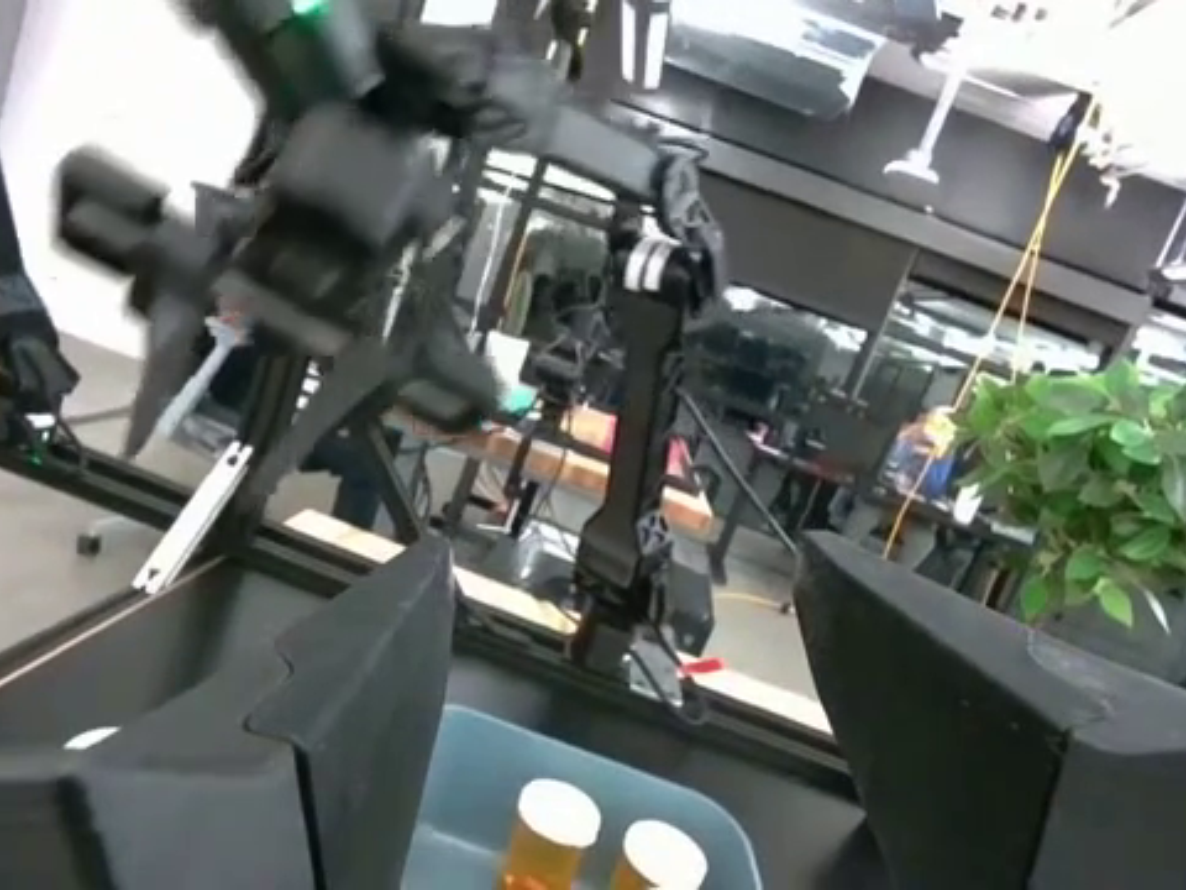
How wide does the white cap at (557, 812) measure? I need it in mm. 44 millimeters
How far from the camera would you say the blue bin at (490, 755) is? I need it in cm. 47.4 centimeters
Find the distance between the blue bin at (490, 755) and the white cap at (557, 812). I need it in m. 0.059 meters
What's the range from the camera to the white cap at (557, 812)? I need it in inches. 17.0 inches
